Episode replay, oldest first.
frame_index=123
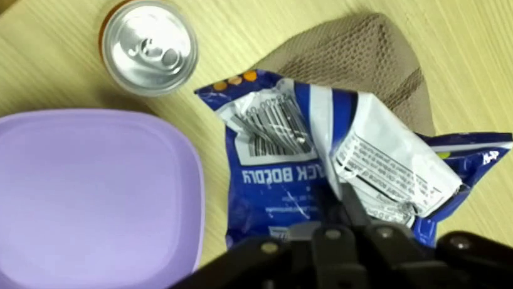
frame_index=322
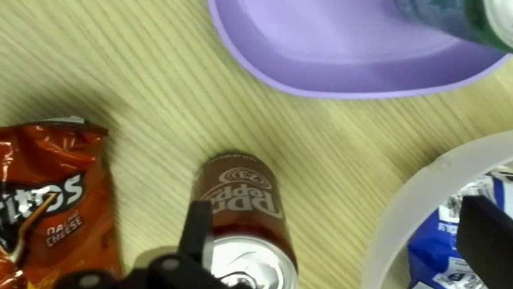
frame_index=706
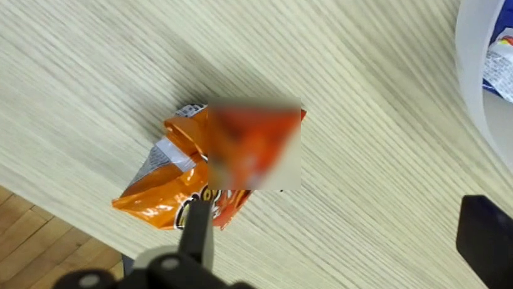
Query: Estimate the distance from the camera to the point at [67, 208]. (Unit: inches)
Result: about 13.9 inches
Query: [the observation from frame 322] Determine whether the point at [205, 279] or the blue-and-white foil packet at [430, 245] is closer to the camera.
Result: the point at [205, 279]
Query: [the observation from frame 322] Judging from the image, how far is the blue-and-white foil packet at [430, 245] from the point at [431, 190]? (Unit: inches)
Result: about 3.3 inches
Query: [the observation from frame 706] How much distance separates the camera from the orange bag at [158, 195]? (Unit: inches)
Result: about 11.4 inches
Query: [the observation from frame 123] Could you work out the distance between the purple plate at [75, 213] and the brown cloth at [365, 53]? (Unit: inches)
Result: about 10.9 inches
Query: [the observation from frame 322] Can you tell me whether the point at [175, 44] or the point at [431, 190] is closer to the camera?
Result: the point at [431, 190]
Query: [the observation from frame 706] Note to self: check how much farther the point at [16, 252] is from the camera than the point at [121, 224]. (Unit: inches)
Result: about 34.9 inches
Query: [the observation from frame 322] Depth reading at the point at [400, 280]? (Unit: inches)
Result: about 13.2 inches
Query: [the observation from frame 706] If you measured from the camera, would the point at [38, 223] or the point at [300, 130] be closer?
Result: the point at [300, 130]
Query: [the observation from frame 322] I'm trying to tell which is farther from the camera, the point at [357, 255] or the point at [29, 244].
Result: the point at [357, 255]
